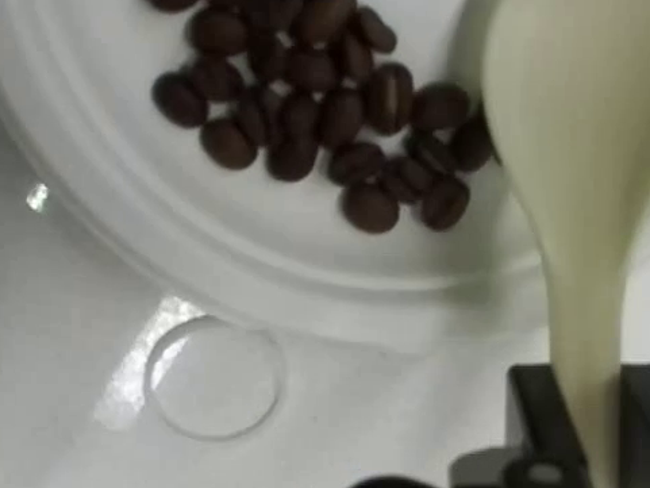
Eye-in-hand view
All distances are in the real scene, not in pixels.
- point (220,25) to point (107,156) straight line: 3 centimetres.
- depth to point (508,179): 18 centimetres.
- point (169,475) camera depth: 21 centimetres.
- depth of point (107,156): 17 centimetres.
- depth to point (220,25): 17 centimetres.
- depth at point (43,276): 19 centimetres.
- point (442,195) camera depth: 19 centimetres.
